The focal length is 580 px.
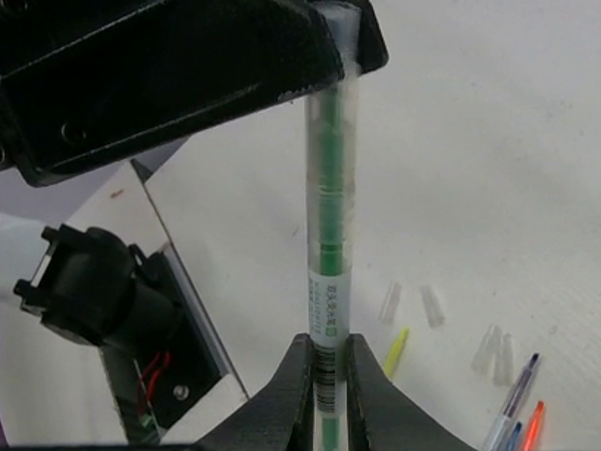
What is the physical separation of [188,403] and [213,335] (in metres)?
0.066

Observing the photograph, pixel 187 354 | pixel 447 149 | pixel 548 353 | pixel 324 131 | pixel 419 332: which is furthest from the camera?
pixel 187 354

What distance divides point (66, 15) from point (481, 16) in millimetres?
503

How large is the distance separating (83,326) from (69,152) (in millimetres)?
365

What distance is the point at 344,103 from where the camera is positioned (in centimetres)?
11.2

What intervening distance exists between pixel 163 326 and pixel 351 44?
18.37 inches

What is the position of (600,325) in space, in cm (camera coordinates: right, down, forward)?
(18.7, 6.2, 34.5)

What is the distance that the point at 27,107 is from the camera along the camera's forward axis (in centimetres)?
13.7

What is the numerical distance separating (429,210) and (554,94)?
13.6 cm

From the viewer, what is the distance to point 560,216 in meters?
0.399

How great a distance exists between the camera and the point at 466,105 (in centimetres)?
50.4

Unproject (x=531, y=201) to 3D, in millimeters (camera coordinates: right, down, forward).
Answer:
(170, -17, 419)

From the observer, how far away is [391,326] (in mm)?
432

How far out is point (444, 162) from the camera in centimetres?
48.5

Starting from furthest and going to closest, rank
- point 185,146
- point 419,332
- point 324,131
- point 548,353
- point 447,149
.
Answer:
point 185,146 → point 447,149 → point 419,332 → point 548,353 → point 324,131

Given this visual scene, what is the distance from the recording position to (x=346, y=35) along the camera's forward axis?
0.105 metres

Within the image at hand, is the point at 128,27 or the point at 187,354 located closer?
the point at 128,27

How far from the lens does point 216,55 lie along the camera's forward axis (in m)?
0.114

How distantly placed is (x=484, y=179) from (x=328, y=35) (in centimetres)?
37.9

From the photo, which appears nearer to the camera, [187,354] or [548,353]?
[548,353]

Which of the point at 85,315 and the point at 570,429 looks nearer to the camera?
the point at 570,429

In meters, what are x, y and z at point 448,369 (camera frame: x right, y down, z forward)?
(0.102, 0.099, 0.387)

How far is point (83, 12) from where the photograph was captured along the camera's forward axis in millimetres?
127
